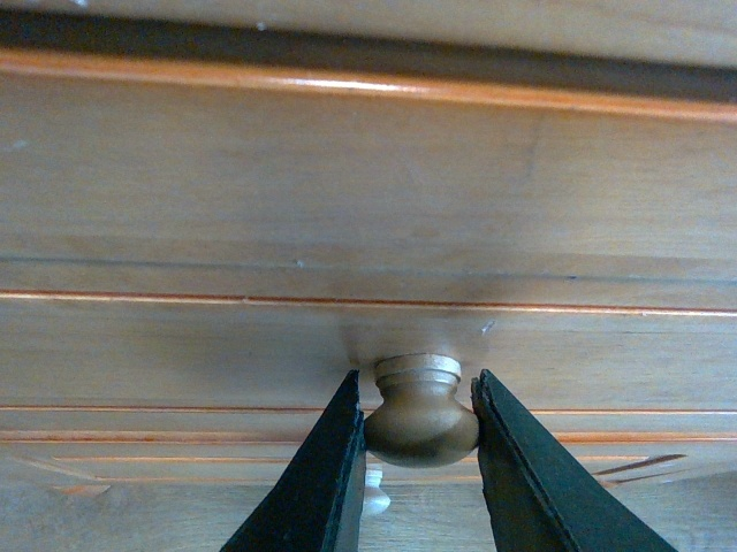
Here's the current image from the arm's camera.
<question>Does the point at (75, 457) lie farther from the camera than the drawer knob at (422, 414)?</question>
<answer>Yes</answer>
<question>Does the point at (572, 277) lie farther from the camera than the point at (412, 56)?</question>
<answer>Yes</answer>
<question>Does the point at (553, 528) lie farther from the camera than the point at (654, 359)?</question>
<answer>No</answer>
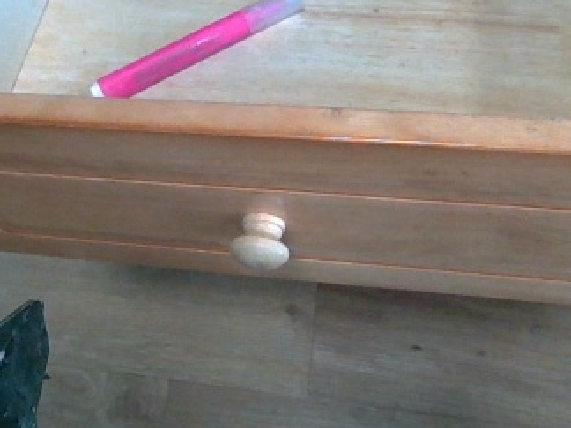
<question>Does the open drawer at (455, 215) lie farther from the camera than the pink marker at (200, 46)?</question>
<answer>No</answer>
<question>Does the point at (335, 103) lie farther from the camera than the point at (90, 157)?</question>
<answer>Yes</answer>
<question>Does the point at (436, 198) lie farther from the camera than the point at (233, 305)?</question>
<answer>No</answer>
